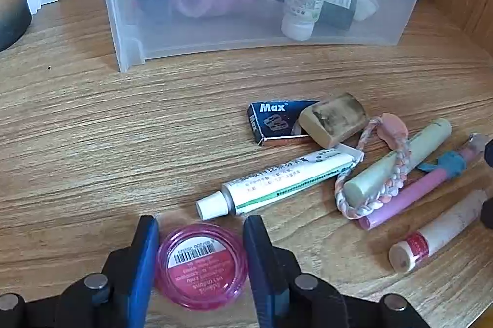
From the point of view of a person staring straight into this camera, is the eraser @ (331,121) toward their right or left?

left

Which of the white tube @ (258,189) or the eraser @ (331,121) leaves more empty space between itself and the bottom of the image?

the eraser

